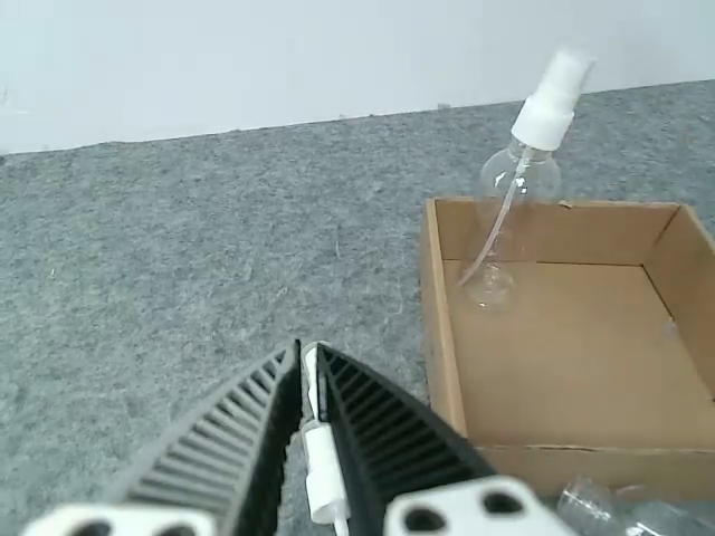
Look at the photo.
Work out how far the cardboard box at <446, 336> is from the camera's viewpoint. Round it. 26 centimetres from the camera.
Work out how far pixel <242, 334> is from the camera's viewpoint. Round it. 32 centimetres from the camera.
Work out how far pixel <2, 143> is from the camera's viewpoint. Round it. 50 centimetres from the camera.
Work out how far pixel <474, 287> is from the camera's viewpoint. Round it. 35 centimetres from the camera.
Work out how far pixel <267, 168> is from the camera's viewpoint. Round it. 46 centimetres from the camera.
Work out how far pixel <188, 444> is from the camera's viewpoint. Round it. 9 centimetres from the camera.
